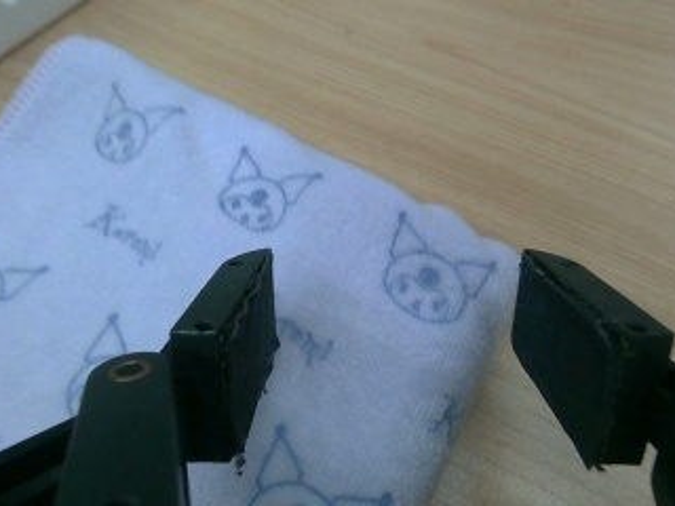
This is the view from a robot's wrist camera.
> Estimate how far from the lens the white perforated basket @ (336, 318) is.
I'd need a view that shows the white perforated basket, and this one doesn't.
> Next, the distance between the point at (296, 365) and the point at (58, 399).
roughly 0.056 meters
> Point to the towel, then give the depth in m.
(121, 232), 0.128 meters
